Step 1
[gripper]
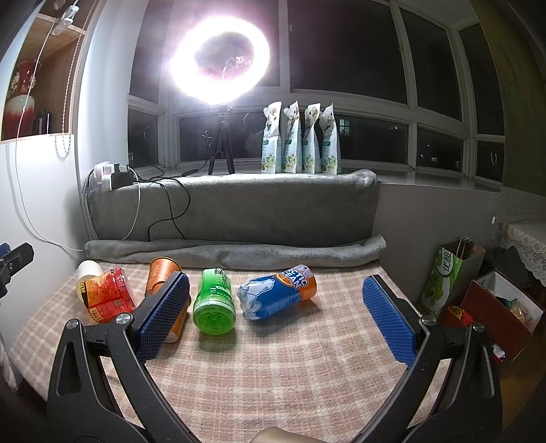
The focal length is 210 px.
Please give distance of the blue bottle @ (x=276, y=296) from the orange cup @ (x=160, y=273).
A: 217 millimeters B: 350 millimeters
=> A
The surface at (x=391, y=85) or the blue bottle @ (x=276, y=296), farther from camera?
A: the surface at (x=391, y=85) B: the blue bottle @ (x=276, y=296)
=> A
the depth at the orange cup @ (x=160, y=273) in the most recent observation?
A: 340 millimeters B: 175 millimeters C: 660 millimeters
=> A
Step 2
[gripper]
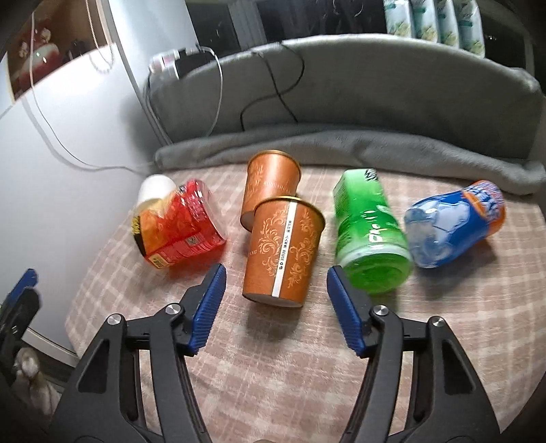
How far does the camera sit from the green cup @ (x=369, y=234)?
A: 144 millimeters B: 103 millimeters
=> A
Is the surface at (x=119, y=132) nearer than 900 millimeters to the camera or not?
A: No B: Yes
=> B
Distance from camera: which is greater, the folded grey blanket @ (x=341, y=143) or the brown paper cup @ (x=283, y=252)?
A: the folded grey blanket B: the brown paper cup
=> A
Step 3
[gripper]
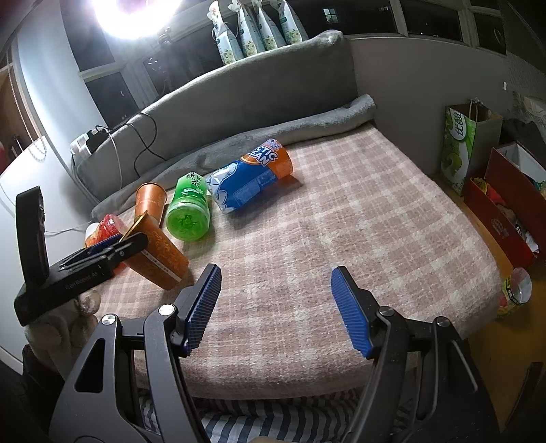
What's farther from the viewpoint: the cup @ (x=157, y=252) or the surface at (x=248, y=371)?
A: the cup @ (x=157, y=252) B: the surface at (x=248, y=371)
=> A
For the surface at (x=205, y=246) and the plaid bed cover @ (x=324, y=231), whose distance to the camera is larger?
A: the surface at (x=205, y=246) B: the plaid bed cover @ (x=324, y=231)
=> A
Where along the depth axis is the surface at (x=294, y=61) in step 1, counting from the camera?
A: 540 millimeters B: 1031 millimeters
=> B
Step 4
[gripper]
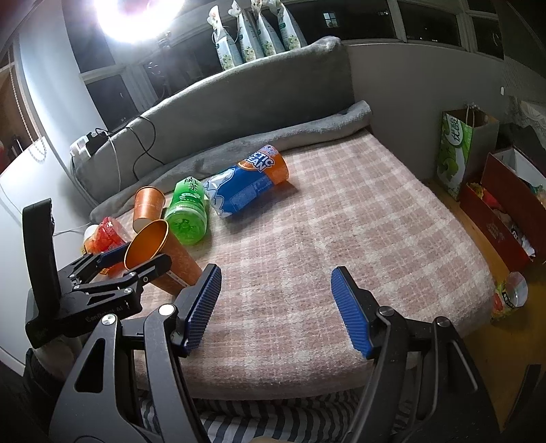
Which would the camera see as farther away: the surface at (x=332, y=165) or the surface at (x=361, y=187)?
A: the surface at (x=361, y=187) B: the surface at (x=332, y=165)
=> B
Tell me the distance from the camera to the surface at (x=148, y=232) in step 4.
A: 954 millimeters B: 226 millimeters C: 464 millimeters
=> B
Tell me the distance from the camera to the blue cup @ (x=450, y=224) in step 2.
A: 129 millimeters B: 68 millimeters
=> A
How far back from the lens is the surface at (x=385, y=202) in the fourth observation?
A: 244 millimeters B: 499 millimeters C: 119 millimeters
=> A
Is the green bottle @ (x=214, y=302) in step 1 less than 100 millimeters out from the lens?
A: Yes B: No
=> B
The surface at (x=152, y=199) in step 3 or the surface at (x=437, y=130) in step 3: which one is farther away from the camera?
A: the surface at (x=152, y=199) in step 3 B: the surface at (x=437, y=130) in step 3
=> B
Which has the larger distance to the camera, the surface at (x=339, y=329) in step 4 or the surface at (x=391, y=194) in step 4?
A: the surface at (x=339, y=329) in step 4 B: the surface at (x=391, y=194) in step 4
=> B
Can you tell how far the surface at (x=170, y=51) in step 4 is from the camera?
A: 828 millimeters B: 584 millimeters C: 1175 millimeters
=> A
